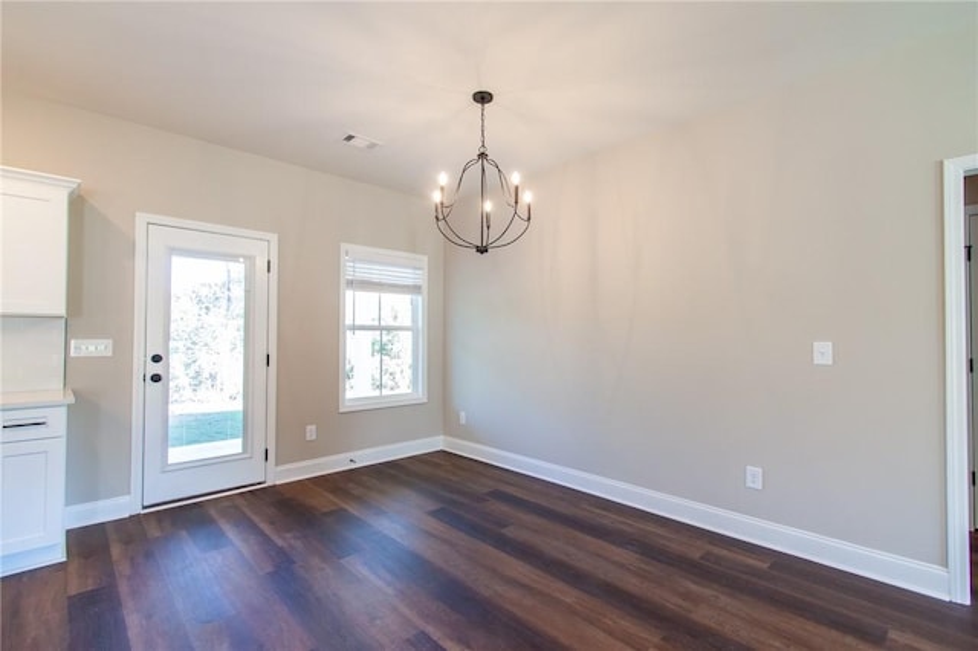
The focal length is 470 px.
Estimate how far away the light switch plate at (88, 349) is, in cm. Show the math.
Edge pixels: (69, 347), (112, 347)
Physical size ≈ 30.0 cm
Size in pixels = 112 − 69 = 43 px
Distance from the camera = focal length × physical size ÷ size in pixels = 470 × 30.0 ÷ 43 = 327.9 cm
